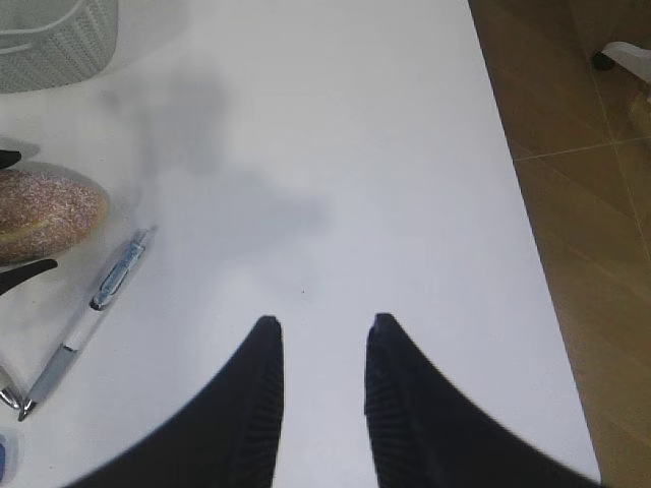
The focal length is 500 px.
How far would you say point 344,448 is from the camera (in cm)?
35.7

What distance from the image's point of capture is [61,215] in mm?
325

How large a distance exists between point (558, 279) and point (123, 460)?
1235mm

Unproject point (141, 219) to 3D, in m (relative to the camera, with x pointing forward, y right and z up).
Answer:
(0.374, -0.138, 0.004)

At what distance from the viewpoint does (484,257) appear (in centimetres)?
39.5

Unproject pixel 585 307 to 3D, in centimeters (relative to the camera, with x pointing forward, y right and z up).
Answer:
(115.4, 59.1, -19.1)

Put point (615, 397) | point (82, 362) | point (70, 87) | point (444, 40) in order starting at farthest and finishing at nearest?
point (615, 397)
point (444, 40)
point (70, 87)
point (82, 362)

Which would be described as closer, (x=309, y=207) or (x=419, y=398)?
(x=419, y=398)

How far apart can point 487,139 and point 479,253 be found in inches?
3.81

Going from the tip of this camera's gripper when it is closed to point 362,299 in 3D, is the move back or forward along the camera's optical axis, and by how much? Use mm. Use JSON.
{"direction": "forward", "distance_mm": 257}

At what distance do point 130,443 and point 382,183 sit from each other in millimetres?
261

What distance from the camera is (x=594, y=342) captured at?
114.2 cm

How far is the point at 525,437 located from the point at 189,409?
1.180 feet

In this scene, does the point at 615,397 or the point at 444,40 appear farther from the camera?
the point at 615,397

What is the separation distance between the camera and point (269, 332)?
0.344ft

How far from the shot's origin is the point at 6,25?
38.7 centimetres

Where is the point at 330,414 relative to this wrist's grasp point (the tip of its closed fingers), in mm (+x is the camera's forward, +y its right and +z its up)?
(239, 3, -111)

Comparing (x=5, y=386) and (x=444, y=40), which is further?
(x=444, y=40)

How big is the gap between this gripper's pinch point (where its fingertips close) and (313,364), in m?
0.256

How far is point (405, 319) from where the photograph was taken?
378 millimetres

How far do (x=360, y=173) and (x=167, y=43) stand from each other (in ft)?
0.614

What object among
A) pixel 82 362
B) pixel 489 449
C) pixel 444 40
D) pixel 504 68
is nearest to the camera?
pixel 489 449

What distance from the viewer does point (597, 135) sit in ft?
4.054

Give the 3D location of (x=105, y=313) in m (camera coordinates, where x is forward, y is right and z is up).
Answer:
(0.357, -0.158, -0.063)

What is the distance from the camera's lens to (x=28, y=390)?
0.343m

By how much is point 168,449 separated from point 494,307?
0.356 meters

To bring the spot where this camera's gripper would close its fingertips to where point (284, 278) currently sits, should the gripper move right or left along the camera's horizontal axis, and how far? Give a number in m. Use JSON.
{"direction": "left", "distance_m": 0.031}
